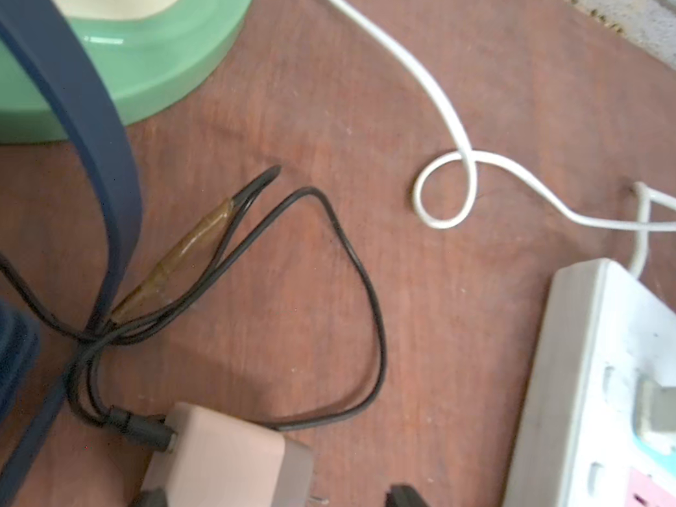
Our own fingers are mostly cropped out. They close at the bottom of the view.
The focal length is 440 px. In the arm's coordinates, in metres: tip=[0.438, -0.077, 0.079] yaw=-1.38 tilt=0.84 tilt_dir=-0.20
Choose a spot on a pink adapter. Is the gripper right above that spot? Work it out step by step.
Pink adapter: at (232, 501)
Where the gripper would land: (231, 468)
Gap right in the image ≈ 0.000 m
Gap up in the image ≈ -0.008 m
Image right, in the arm's axes = (cos(yaw), sin(yaw)) = (cos(-1.38), sin(-1.38)) = (0.190, -0.982)
Image up, in the arm's axes = (-sin(yaw), cos(yaw)) = (0.982, 0.190)
Move = gap right * image right + gap up * image up = 0.000 * (0.190, -0.982) + (-0.008) * (0.982, 0.190) = (-0.008, -0.002) m
Goal = tip + move = (0.438, -0.077) + (-0.008, -0.002) = (0.430, -0.079) m
Length of the move = sqrt((-0.008)^2 + (-0.002)^2) = 0.008 m
Lined up (within 0.02 m)? 0.008 < 0.02, so yes
